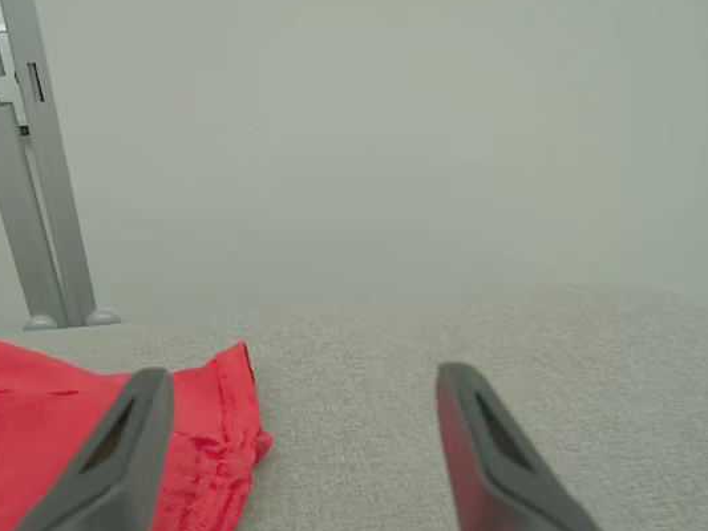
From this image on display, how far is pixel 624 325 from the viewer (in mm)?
427

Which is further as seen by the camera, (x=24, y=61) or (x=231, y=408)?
(x=24, y=61)

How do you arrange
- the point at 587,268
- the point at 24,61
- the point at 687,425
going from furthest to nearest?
the point at 587,268, the point at 24,61, the point at 687,425

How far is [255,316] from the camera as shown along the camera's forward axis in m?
0.436

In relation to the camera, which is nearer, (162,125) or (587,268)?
(162,125)

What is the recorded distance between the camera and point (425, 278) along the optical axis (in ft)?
2.503

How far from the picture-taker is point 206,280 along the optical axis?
2.362ft

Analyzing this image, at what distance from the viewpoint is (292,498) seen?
10.39 inches

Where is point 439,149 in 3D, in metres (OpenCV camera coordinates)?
(0.086, -0.118, 0.707)

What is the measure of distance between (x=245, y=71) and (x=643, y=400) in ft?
1.525

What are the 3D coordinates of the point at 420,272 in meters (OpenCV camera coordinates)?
(0.074, 0.009, 0.760)

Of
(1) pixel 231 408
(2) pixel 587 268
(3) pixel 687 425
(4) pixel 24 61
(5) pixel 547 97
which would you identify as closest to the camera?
(1) pixel 231 408

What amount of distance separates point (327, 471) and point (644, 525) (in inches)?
4.99

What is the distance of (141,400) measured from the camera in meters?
0.095

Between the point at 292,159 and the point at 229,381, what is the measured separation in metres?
0.402

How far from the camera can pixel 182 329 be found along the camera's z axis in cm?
41.9

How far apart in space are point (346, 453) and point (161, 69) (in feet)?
1.536

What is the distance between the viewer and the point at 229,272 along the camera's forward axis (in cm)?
72.0

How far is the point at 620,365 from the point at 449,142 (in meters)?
0.378

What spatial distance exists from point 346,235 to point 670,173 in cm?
35.6

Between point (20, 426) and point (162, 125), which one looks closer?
point (20, 426)

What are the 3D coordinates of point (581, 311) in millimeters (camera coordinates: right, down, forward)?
(146, 31, 444)

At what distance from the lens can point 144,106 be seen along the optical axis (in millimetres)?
638
